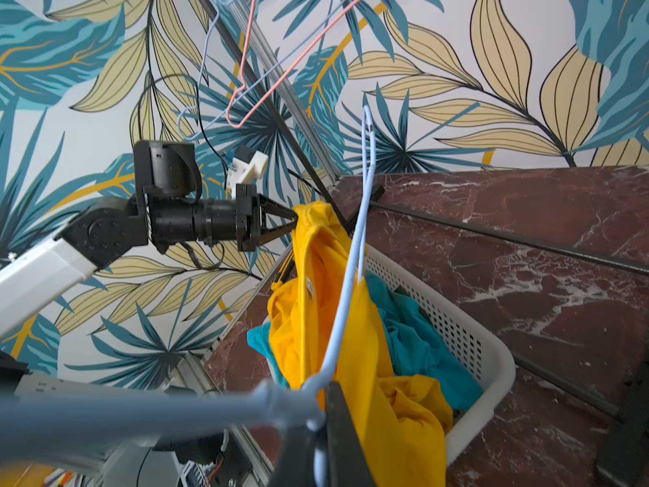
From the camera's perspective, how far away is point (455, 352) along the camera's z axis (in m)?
0.404

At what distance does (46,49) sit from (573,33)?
925 mm

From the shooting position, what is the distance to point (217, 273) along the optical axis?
808mm

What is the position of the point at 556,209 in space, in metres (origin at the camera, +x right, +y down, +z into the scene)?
(0.415, -0.057, 0.497)

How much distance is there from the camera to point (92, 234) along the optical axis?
309 mm

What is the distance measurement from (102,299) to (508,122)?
38.27 inches

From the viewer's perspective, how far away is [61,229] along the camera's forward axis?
11.73 inches

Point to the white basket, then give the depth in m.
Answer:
(453, 334), 0.390 m

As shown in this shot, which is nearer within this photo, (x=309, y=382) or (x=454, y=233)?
(x=309, y=382)

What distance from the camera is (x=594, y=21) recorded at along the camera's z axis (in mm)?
406

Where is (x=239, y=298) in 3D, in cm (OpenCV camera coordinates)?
(-27.1, 16.4, 86.9)

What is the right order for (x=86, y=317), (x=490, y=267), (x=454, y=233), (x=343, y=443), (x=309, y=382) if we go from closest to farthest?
(x=343, y=443), (x=309, y=382), (x=490, y=267), (x=454, y=233), (x=86, y=317)

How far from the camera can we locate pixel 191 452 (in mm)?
462

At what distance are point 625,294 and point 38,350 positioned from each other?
104.3cm

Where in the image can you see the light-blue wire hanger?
[329, 363]

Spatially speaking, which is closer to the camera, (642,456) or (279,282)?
(642,456)

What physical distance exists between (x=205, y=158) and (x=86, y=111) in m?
0.254

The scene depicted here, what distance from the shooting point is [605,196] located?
1.536 ft

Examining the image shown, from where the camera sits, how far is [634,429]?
0.903 ft
